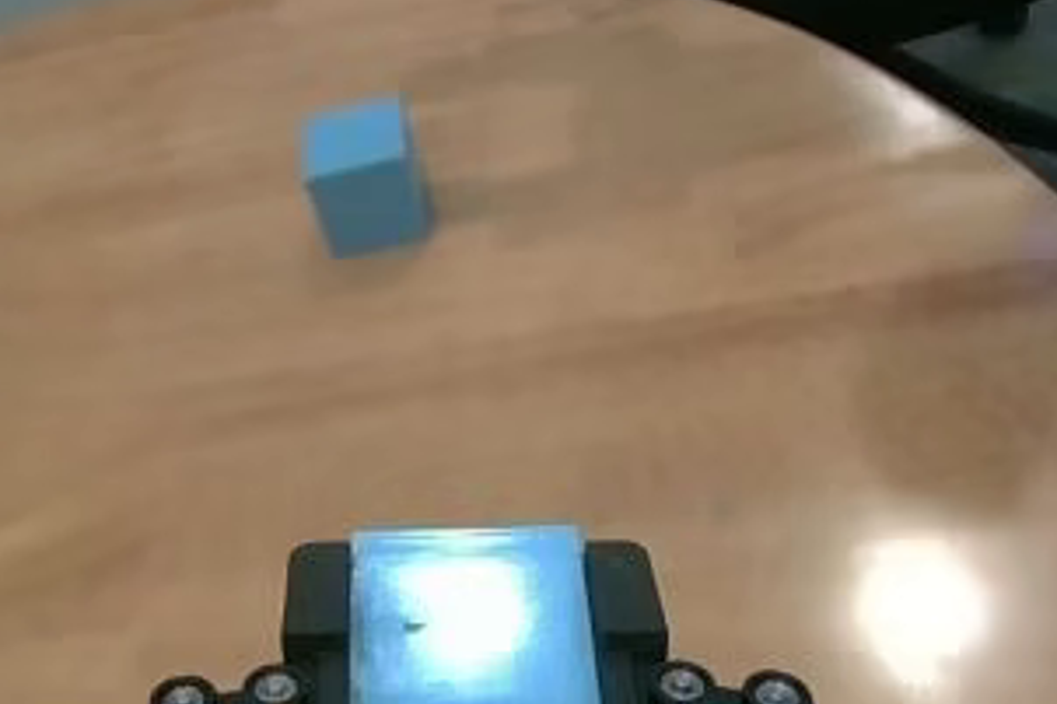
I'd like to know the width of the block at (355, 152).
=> The estimated width of the block at (355, 152) is 3.1 centimeters.
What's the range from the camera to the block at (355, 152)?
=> From the lens, the block at (355, 152) is about 38.2 centimeters away.
